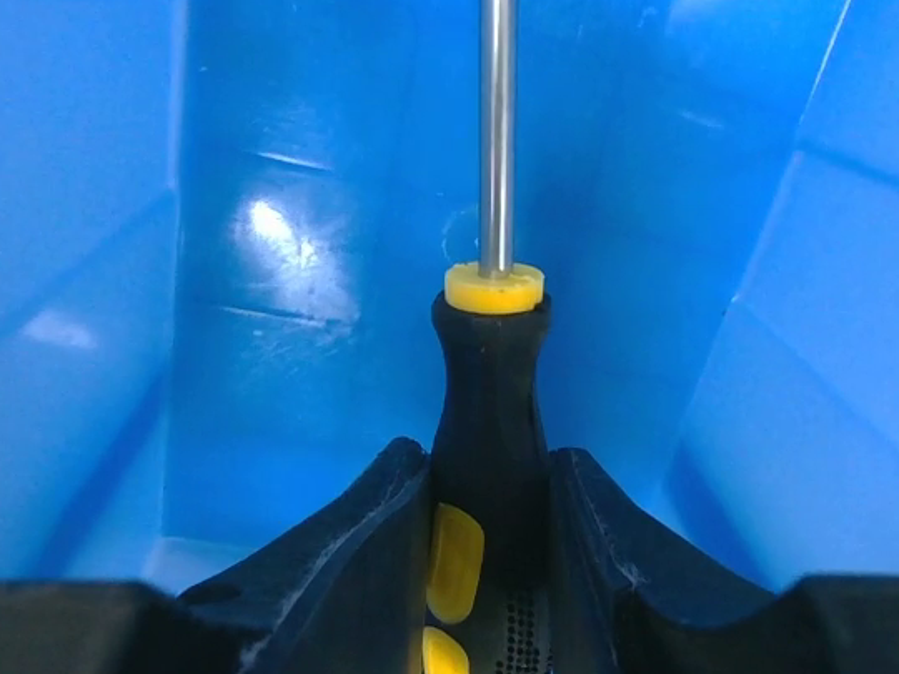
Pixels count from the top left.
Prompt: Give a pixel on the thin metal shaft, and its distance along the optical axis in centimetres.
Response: (496, 115), 11.1cm

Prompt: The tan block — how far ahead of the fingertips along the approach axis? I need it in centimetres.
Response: Not in view.

